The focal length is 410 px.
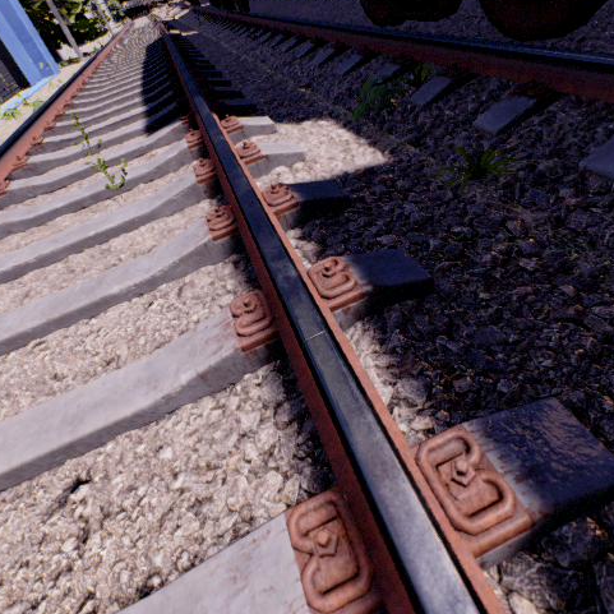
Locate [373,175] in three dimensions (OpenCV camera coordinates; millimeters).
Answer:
(394, -784, 2344)

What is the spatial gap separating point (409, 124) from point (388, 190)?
0.91 metres

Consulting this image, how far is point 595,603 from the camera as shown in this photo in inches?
31.9

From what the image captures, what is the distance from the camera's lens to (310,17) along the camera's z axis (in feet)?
23.7

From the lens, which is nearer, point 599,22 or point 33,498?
point 33,498

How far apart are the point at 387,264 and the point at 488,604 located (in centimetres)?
100

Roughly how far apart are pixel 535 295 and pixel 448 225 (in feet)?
1.83

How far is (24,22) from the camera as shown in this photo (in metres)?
13.7

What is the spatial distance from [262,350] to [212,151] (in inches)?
74.5

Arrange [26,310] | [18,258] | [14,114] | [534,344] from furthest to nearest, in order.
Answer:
[14,114] > [18,258] > [26,310] > [534,344]

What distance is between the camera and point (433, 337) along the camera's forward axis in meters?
1.34

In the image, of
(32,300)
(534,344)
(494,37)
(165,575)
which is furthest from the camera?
(494,37)

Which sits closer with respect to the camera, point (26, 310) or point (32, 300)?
point (26, 310)

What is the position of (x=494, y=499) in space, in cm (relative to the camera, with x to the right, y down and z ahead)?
(36, 36, 82)

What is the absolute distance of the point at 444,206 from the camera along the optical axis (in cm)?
197

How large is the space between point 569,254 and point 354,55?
3510 millimetres

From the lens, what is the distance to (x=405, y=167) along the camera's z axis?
235cm

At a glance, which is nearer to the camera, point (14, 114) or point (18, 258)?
point (18, 258)

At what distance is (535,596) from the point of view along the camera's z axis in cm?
83

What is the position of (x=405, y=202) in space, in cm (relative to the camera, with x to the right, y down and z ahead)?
(50, -54, 203)

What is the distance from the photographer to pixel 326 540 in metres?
0.81

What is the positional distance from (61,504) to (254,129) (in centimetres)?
273

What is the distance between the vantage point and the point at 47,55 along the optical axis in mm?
14685
